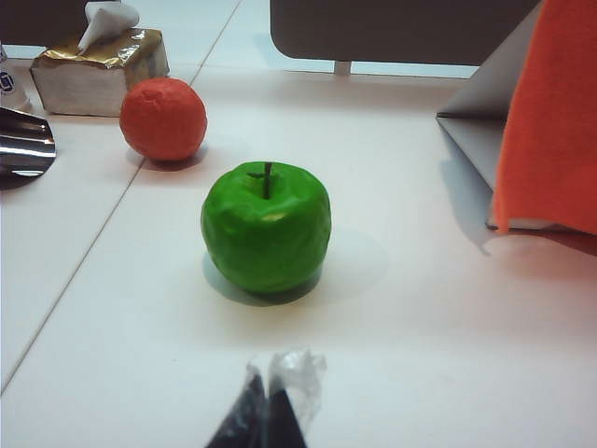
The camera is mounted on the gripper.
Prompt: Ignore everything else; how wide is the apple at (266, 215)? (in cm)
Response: Just about 7.6 cm.

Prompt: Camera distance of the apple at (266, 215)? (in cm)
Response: The apple at (266, 215) sits about 22.9 cm away.

